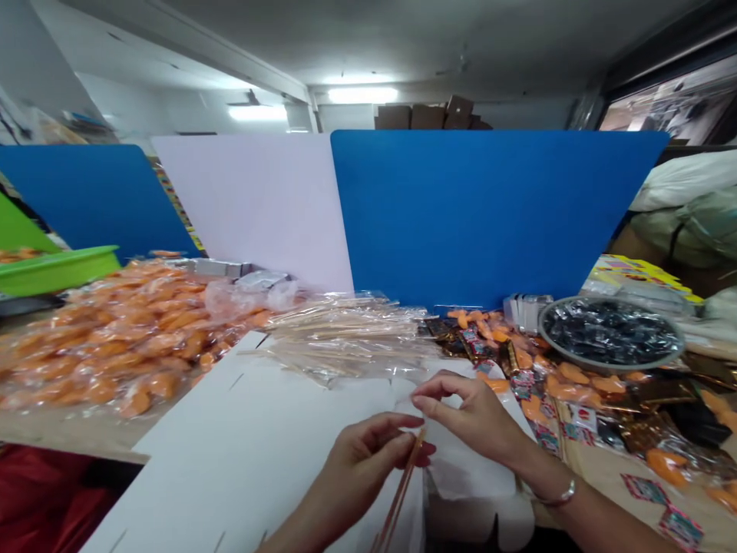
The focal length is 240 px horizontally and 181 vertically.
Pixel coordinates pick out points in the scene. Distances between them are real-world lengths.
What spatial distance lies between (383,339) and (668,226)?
4.755 ft

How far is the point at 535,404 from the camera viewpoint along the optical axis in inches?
16.65

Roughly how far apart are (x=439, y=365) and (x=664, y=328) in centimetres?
46.4

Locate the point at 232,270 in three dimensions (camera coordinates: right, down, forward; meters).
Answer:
(-0.383, -0.022, 0.782)

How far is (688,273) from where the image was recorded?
3.133ft

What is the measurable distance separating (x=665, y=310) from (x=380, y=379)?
0.87 m

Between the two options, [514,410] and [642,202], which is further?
[642,202]

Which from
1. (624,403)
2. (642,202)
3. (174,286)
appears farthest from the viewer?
(642,202)

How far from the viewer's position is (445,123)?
123.24 inches

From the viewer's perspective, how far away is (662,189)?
33.08 inches

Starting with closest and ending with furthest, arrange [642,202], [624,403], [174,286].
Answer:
[624,403], [174,286], [642,202]

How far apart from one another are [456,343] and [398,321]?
0.16 meters

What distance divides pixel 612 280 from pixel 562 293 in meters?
0.46

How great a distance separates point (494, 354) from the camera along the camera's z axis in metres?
0.52

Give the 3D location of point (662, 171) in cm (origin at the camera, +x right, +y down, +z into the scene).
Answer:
(133.1, -63.5, 87.5)

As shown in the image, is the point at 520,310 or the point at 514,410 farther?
the point at 520,310

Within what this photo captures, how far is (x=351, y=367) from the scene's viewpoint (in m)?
0.50

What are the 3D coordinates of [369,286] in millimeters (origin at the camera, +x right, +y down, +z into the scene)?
(6, 36, 682)

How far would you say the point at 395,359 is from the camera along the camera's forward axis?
513 mm

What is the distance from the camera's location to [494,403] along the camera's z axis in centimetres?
22.3

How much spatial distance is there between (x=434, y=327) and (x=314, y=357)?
0.31m

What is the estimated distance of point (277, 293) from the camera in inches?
26.38
